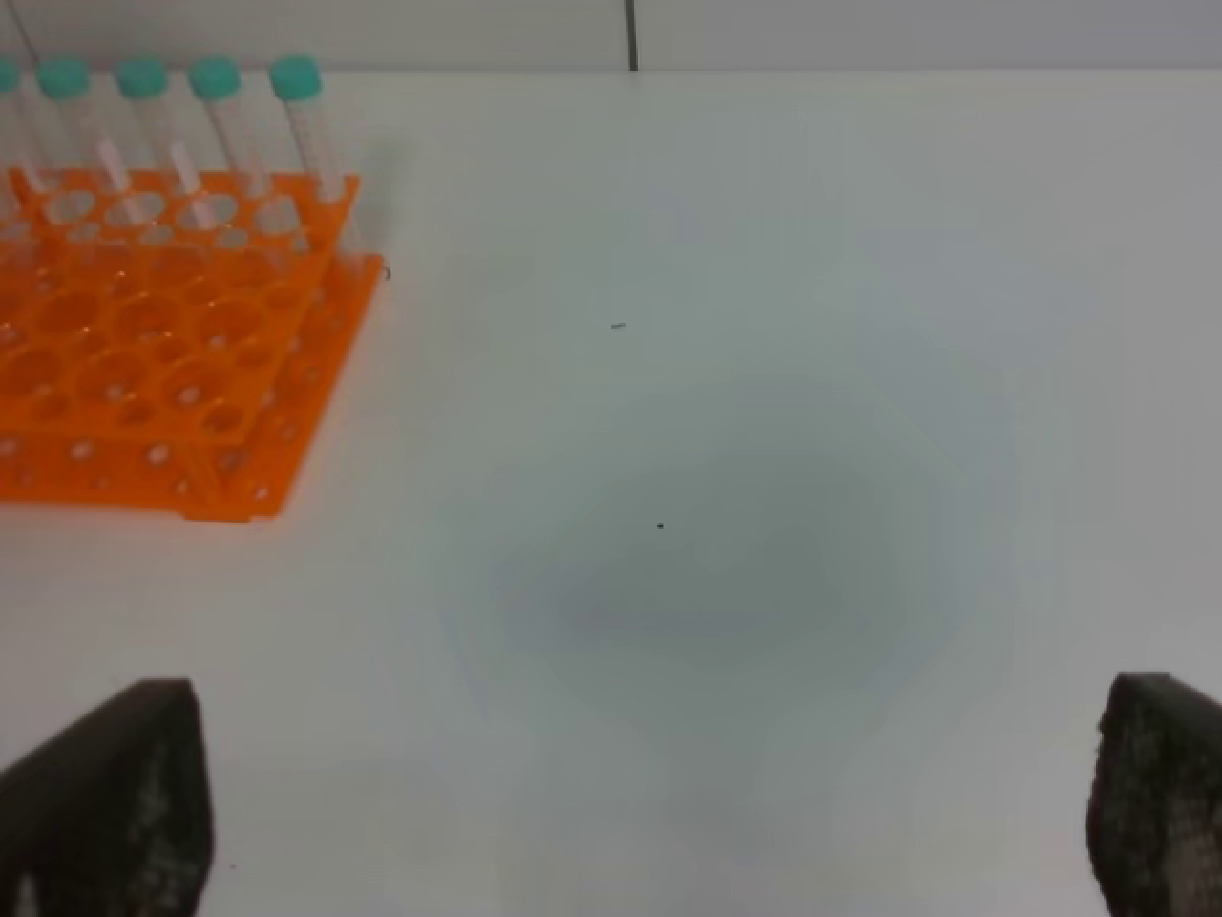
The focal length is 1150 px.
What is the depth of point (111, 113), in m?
0.68
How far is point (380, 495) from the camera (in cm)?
49.0
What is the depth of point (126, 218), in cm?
51.7
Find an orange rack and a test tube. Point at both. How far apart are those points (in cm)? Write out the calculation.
Orange rack: at (176, 352), depth ~ 48.0 cm
Test tube: at (142, 77), depth ~ 49.3 cm
Gap in the image plane ~ 11.9 cm
Depth gap = 49.3 - 48.0 = 1.3 cm
Distance = sqrt(gap in the image plane**2 + depth gap**2) = sqrt(11.9**2 + 1.3**2) = 12.0 cm
